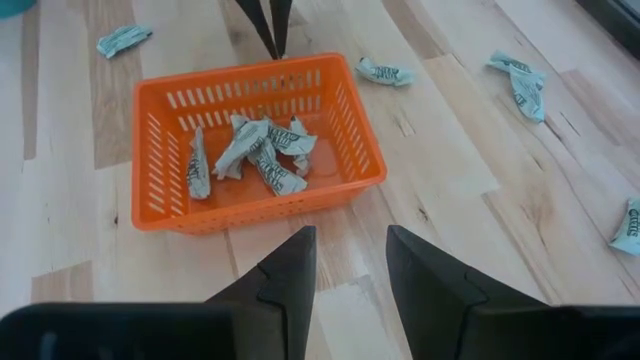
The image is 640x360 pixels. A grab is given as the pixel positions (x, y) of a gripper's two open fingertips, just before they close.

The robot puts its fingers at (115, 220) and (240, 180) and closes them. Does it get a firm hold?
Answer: Yes

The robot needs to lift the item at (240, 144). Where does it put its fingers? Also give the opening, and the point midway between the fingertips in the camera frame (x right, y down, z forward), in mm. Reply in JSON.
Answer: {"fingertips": [[324, 175], [355, 237]], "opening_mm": 49, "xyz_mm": [13, 16, 223]}

